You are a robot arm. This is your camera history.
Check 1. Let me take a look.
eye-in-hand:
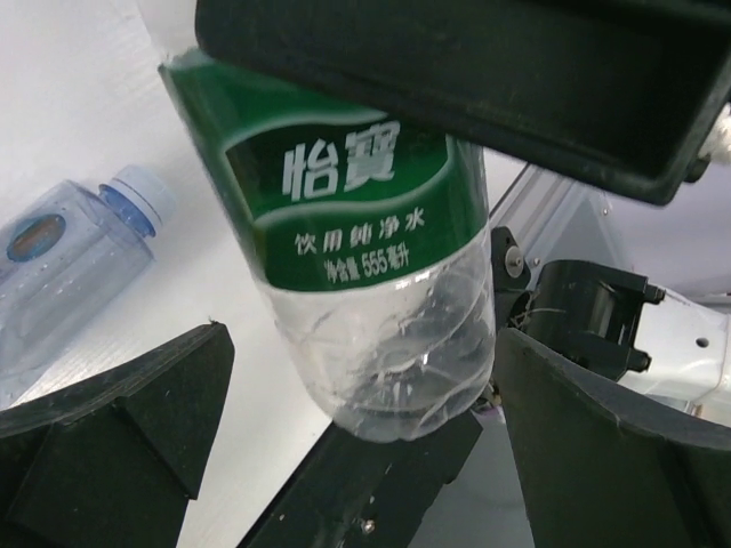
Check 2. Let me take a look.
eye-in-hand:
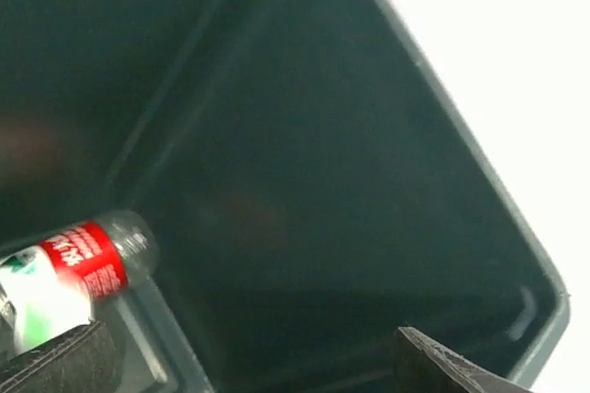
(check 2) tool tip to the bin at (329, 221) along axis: 16.8 cm
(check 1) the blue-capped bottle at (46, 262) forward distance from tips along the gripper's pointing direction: 7.5 cm
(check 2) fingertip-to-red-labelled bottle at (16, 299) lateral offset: Left: 19.2 cm
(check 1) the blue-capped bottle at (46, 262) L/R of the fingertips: Left
